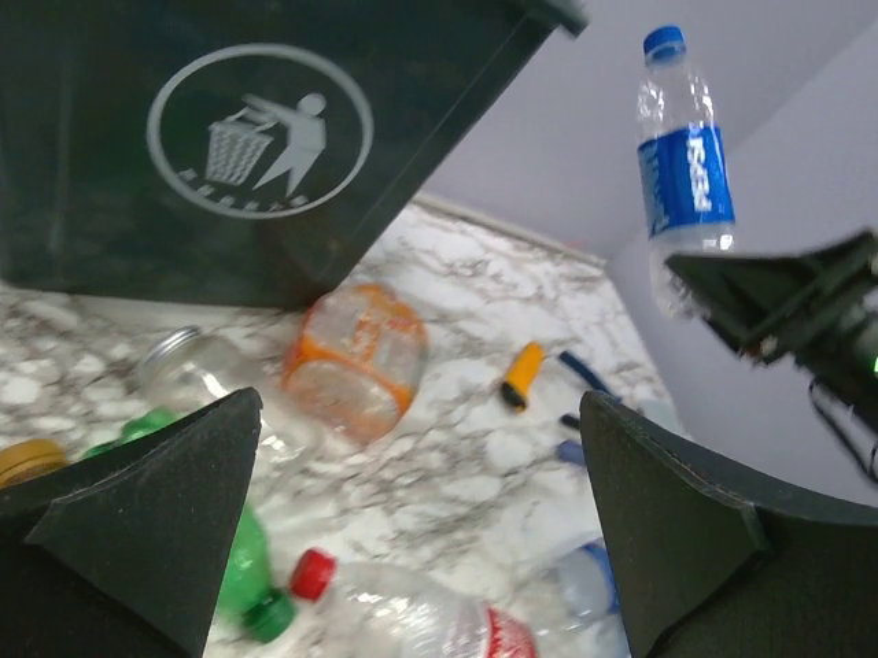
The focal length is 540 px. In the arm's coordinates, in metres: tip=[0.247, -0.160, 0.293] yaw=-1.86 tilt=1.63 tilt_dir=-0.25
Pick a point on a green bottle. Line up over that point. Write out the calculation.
Green bottle: at (248, 599)
Going straight down, the gripper lands at: (178, 640)
Offset right in the picture ≈ 0.028 m
Offset up in the picture ≈ 0.021 m
Picture right, in the arm's axes = (cos(yaw), sin(yaw)) = (cos(-1.86), sin(-1.86)) = (-0.285, -0.958)
Picture up, in the arm's axes = (-sin(yaw), cos(yaw)) = (0.958, -0.285)
Move = offset right * picture right + offset up * picture up = 0.028 * (-0.285, -0.958) + 0.021 * (0.958, -0.285) = (0.012, -0.033) m
Target = tip + move = (0.247, -0.160) + (0.012, -0.033) = (0.259, -0.193) m
Distance to move = sqrt(0.012^2 + (-0.033)^2) = 0.035 m
Lined up before the move (within 0.02 m)? 0.035 >= 0.02, so no
